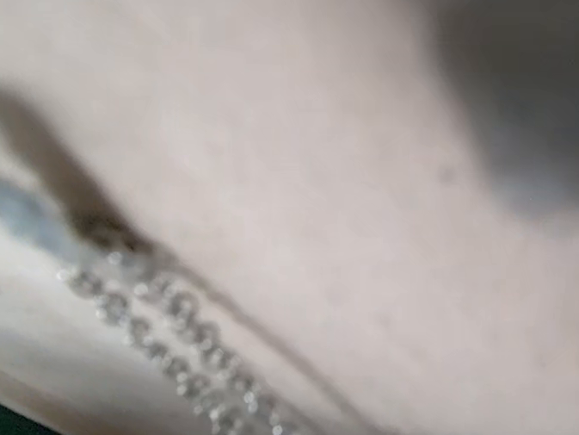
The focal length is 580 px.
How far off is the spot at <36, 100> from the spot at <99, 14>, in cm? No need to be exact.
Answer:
about 1 cm
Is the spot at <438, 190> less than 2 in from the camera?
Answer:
yes
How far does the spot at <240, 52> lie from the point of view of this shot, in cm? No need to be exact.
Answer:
about 4 cm
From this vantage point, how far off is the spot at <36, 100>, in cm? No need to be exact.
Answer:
about 4 cm
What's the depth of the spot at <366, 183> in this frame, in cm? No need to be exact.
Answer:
about 4 cm
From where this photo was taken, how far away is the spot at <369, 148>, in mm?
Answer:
about 38 mm
